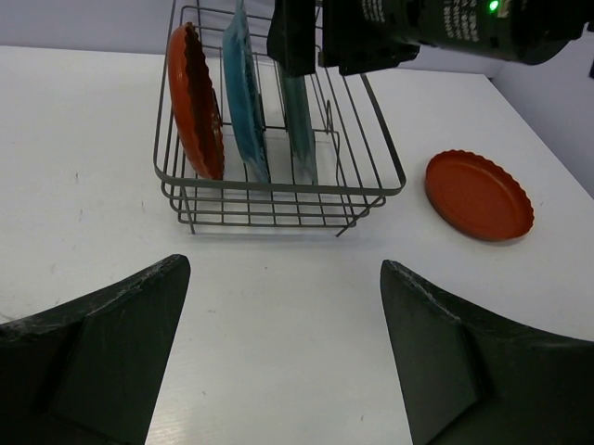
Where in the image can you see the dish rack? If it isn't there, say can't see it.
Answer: (279,188)
